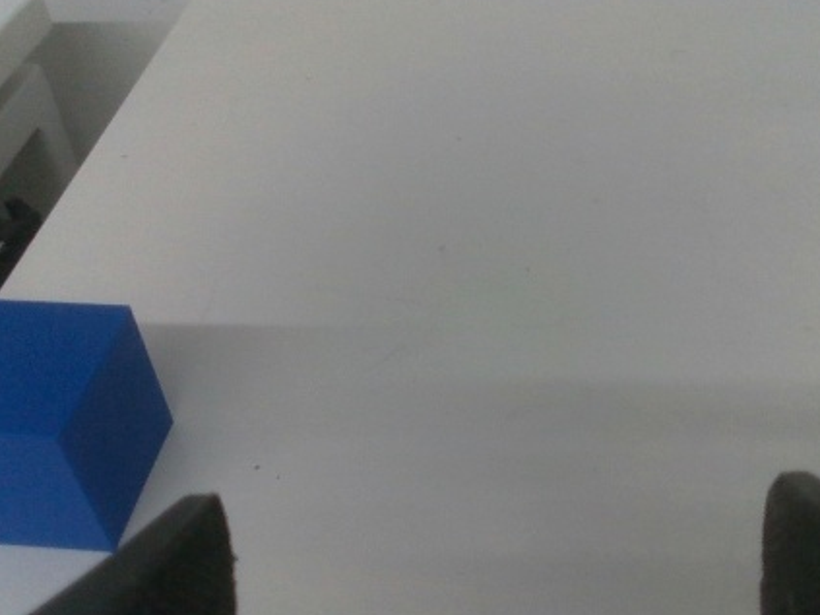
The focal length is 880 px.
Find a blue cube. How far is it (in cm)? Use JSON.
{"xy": [22, 421], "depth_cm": 21.2}
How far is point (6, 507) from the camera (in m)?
0.229
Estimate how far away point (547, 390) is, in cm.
28.1
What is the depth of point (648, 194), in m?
0.367
